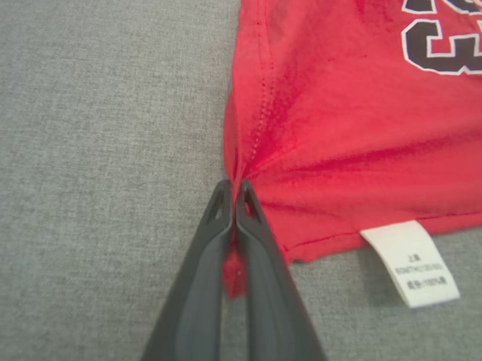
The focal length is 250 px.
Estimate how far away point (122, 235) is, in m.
0.092
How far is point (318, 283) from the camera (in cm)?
9.4
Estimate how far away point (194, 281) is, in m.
0.061
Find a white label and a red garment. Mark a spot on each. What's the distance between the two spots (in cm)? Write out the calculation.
White label: pixel (402, 243), depth ≈ 9.5 cm
Red garment: pixel (380, 134), depth ≈ 13.1 cm
Gap in the image plane ≈ 5.1 cm
Depth gap = 13.1 - 9.5 = 3.6 cm
Straight-line distance = sqrt(gap in the image plane^2 + depth gap^2) = sqrt(5.1^2 + 3.6^2) = 6.2 cm
